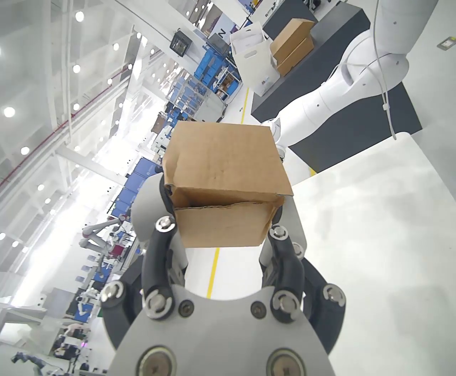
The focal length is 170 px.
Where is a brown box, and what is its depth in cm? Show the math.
Pixel: (227, 180)
Opposite edges: (165, 185), (289, 182)
Size in the image = √((289 − 165)² + (185 − 182)²) = 124 px
True size ≈ 7.5 cm
Distance = focal length × true size ÷ size in the image = 170 × 7.5 ÷ 124 = 10.3 cm
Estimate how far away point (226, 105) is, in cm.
638.7
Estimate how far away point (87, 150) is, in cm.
699.4
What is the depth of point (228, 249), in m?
2.15
